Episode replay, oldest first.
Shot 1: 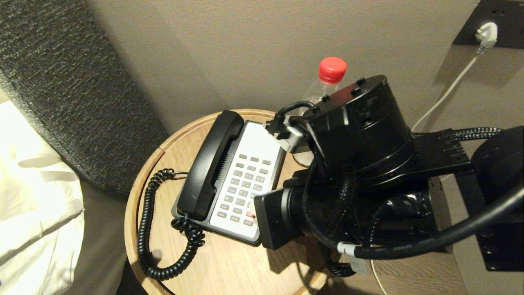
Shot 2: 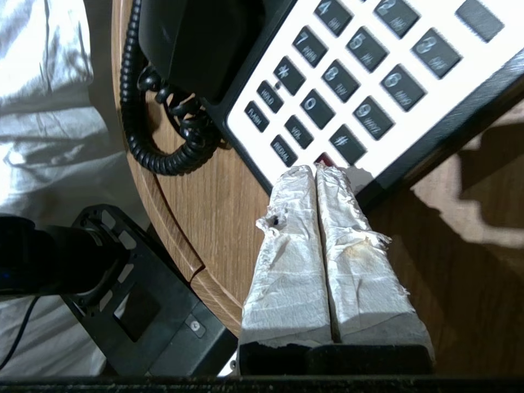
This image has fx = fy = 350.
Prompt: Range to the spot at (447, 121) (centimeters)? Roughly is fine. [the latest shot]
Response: 11 cm

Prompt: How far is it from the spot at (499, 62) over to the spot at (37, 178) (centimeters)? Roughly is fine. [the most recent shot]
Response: 54 cm

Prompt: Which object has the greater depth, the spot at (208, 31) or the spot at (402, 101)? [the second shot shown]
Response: the spot at (208, 31)

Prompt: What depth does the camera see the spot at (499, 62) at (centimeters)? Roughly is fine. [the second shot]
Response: 10 cm

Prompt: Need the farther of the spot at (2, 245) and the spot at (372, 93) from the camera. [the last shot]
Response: the spot at (2, 245)

